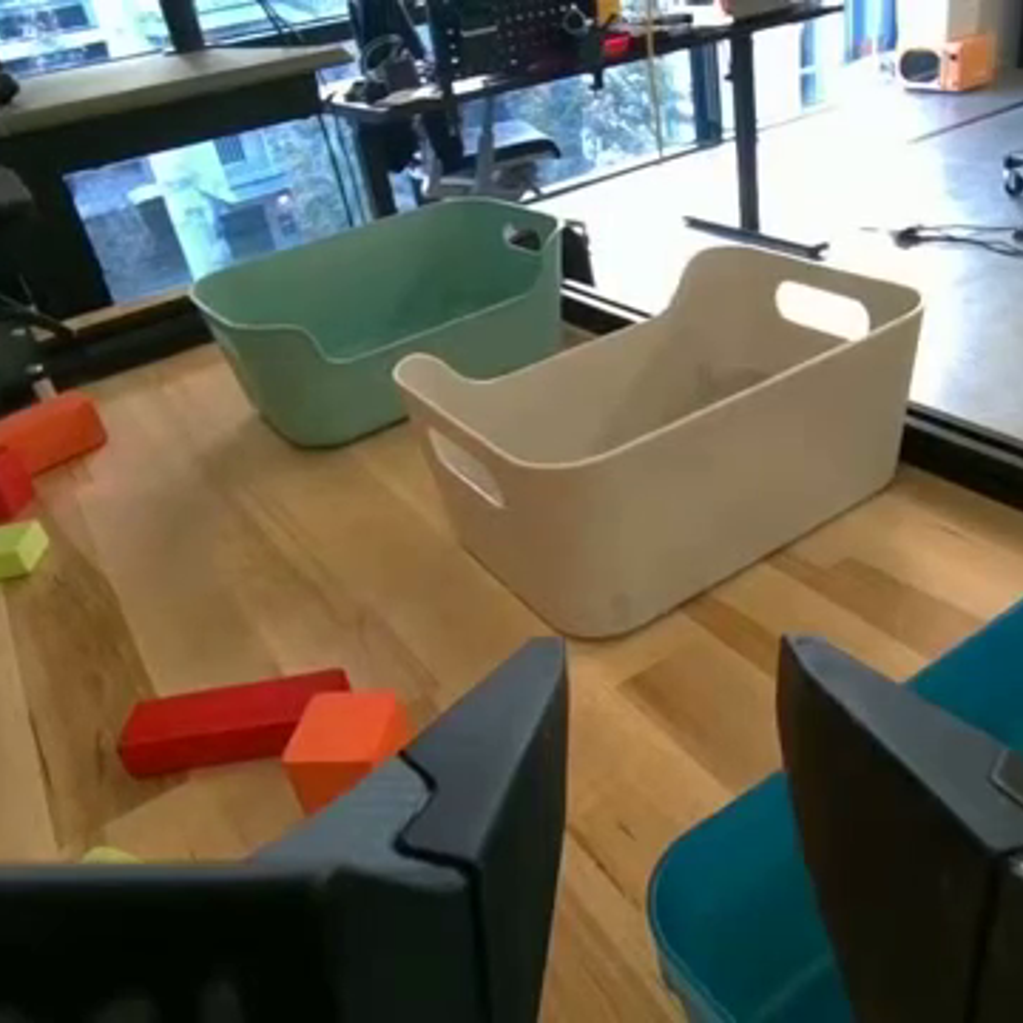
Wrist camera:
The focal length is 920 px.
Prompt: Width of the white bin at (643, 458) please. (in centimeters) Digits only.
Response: 20.1

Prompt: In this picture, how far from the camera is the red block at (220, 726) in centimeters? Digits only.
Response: 31.7

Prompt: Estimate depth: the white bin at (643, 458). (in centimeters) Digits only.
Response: 30.7

